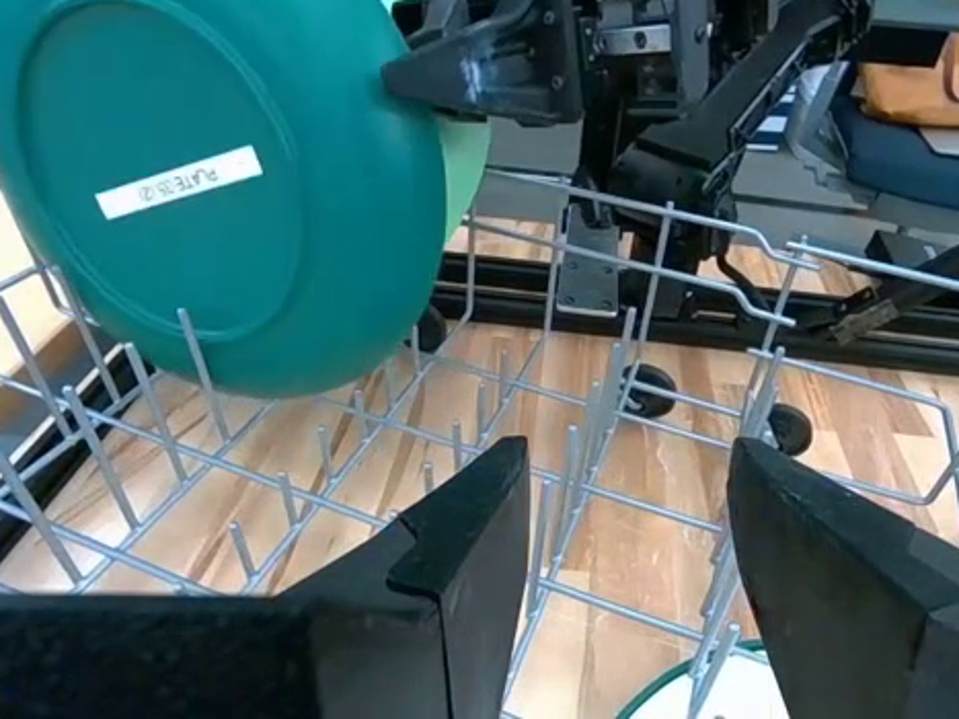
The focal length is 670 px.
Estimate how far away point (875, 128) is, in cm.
138.1
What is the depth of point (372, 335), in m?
0.288
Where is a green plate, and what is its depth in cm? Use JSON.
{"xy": [218, 167], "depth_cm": 25.2}
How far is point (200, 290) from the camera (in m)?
0.283
